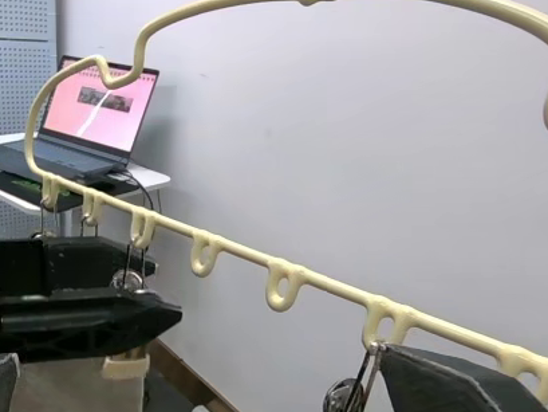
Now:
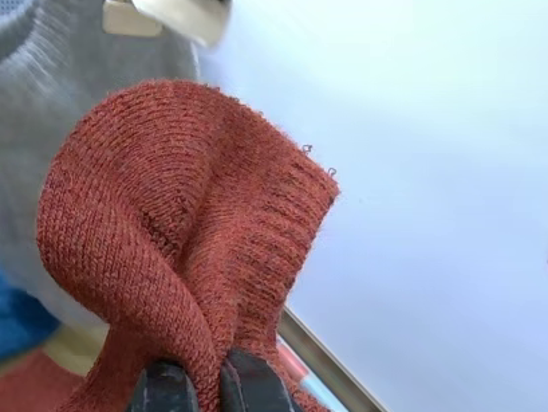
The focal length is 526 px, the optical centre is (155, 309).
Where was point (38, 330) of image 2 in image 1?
out of view
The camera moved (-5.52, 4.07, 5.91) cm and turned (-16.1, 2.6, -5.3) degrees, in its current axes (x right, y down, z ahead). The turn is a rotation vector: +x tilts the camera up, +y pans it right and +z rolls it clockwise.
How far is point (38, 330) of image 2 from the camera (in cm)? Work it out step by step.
In image 1: out of view, so can't triangulate
Estimated depth ≈ 31.5 cm
